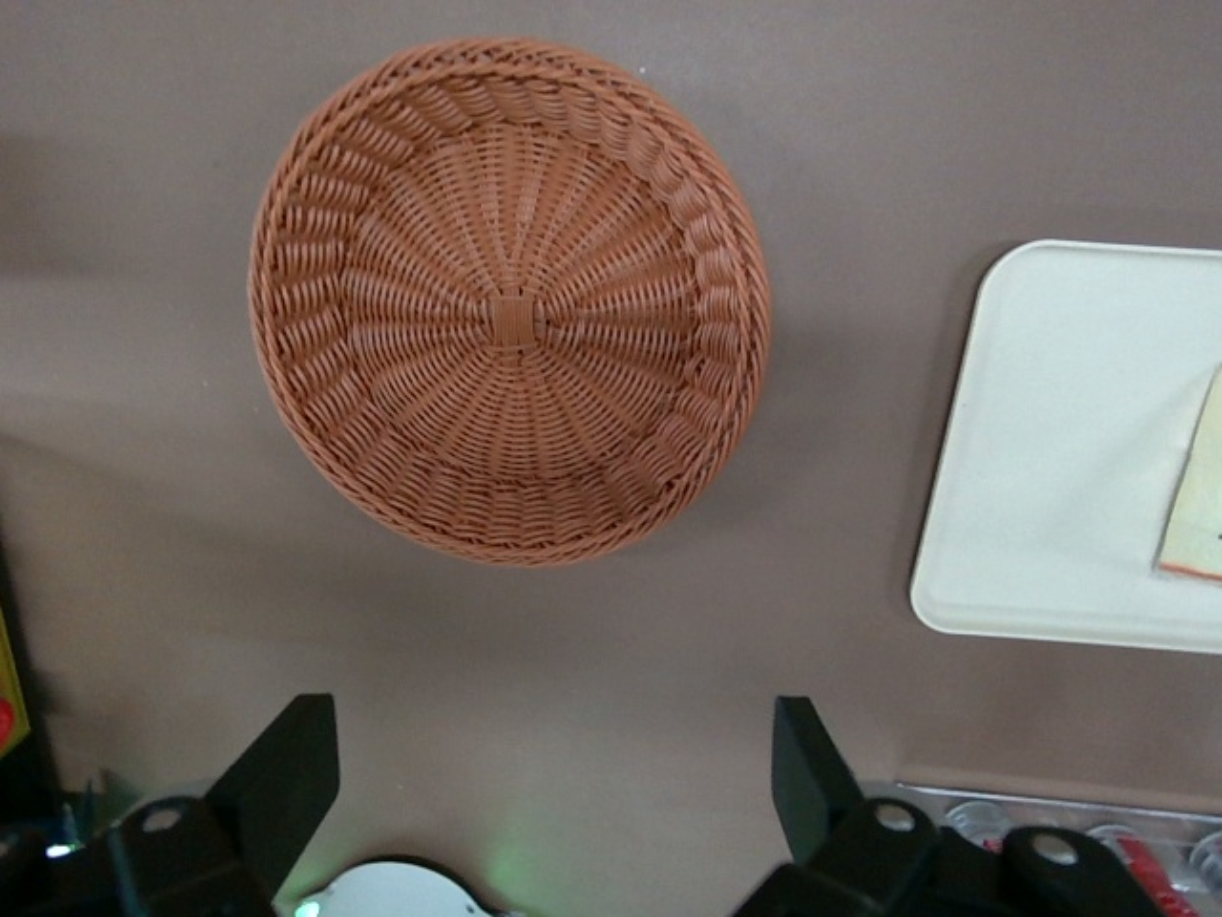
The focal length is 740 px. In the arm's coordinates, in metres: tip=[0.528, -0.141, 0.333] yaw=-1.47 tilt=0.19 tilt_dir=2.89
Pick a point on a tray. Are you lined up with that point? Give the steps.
Tray: pixel (1070, 440)
Going straight down, the gripper lands at: (626, 381)
Gap right in the image ≈ 0.285 m
Gap up in the image ≈ -0.041 m
Image right, in the arm's axes = (cos(yaw), sin(yaw)) = (cos(-1.47), sin(-1.47)) = (0.101, -0.995)
Image up, in the arm's axes = (-sin(yaw), cos(yaw)) = (0.995, 0.101)
Move = gap right × image right + gap up × image up = 0.285 × (0.101, -0.995) + (-0.041) × (0.995, 0.101) = (-0.012, -0.288) m
Target = tip + move = (0.528, -0.141) + (-0.012, -0.288) = (0.516, -0.429) m
Length of the move = √((-0.012)² + (-0.288)²) = 0.288 m
Lined up (within 0.02 m)? 0.288 ≥ 0.02, so no
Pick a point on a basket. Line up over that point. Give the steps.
Basket: pixel (508, 306)
Going straight down, the gripper lands at: (626, 381)
Gap right in the image ≈ -0.071 m
Gap up in the image ≈ 0.046 m
Image right, in the arm's axes = (cos(yaw), sin(yaw)) = (cos(-1.47), sin(-1.47)) = (0.101, -0.995)
Image up, in the arm's axes = (-sin(yaw), cos(yaw)) = (0.995, 0.101)
Move = gap right × image right + gap up × image up = -0.071 × (0.101, -0.995) + 0.046 × (0.995, 0.101) = (0.039, 0.075) m
Target = tip + move = (0.528, -0.141) + (0.039, 0.075) = (0.567, -0.066) m
Length of the move = √(0.039² + 0.075²) = 0.085 m
Lined up already (within 0.02 m)? 0.085 ≥ 0.02, so no
